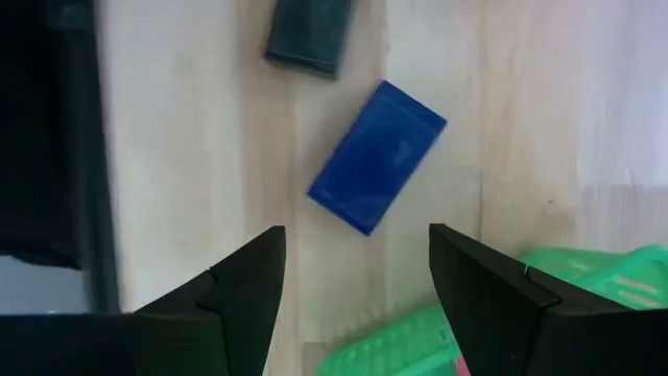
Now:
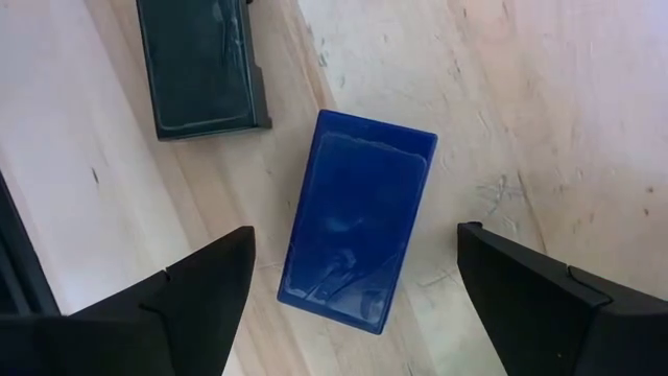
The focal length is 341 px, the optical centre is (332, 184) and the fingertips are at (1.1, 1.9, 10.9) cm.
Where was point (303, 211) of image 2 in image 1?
[345, 145]
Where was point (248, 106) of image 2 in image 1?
[335, 58]
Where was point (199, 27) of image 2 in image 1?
out of view
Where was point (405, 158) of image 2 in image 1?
[424, 128]
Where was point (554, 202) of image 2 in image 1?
[496, 191]
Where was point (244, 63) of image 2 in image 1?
[343, 29]
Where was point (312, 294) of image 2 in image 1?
[334, 199]
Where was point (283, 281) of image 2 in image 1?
[314, 185]
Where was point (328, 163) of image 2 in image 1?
[378, 114]
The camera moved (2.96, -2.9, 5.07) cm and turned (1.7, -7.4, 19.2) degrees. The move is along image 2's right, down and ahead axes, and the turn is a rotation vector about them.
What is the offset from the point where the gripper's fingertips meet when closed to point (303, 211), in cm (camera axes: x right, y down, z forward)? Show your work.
Match in image 1: (345, 145)
Lens distortion: small
Without the rotation = (345, 145) rotated by (-1.7, 7.4, -19.2) degrees = (377, 145)
Parallax in x = 377 - 303 = 74 px
Pixels from centre = 377 - 332 = 45 px
Depth = (focal length · move right - pixels from centre · move ahead) / parallax = (341 · 2.96 - 45 · 5.07) / 74 = (1009.36 - 228.15) / 74 = 781.21 / 74 = 10.6 cm
Right of the camera = (x - centre x) · depth / focal length = (303 - 332) · 10.6 / 341 = -0.9 cm
Down from the camera = (y - centre y) · depth / focal length = (211 - 184) · 10.6 / 341 = 0.8 cm
From the fingertips = (right, down, depth) - fingertips = (-0.9, 0.8, 10.6) - (1.1, 1.9, 10.9) = (-2.0, -1.1, -0.3) cm
Between the fingers? maybe
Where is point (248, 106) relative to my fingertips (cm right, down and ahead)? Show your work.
Match in image 1: (335, 58)
Lens distortion: small
Without the rotation = (335, 58) rotated by (-1.7, 7.4, -19.2) degrees = (338, 68)
Parallax in x = 338 - 248 = 90 px
Pixels from centre = 338 - 332 = 6 px
Depth = (focal length · move right - pixels from centre · move ahead) / parallax = (341 · 2.96 - 6 · 5.07) / 90 = (1009.36 - 30.42) / 90 = 978.94 / 90 = 10.9 cm
Right of the camera = (x - centre x) · depth / focal length = (248 - 332) · 10.9 / 341 = -2.7 cm
Down from the camera = (y - centre y) · depth / focal length = (106 - 184) · 10.9 / 341 = -2.5 cm
From the fingertips = (right, down, depth) - fingertips = (-2.7, -2.5, 10.9) - (1.1, 1.9, 10.9) = (-3.8, -4.4, 0.0) cm
Between the fingers? no
